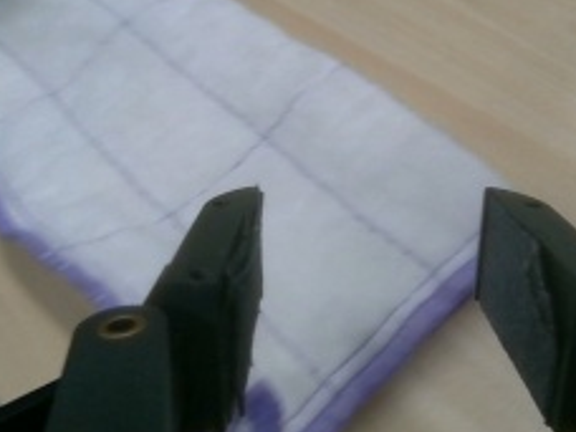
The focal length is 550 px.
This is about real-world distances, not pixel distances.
A straight line from pixel column 92, row 258 to pixel column 170, row 31 would be 11.6 centimetres long.
The straight-line distance between pixel column 468, row 180 and pixel column 66, row 413 is 16.4 centimetres.
The picture puts pixel column 92, row 258 at a depth of 19.9 centimetres.
Comparing pixel column 468, row 180 with pixel column 294, row 112, the object at greater depth is pixel column 294, row 112.
In terms of distance to the camera, between pixel column 170, row 31 and pixel column 66, row 413 the larger belongs to pixel column 170, row 31.
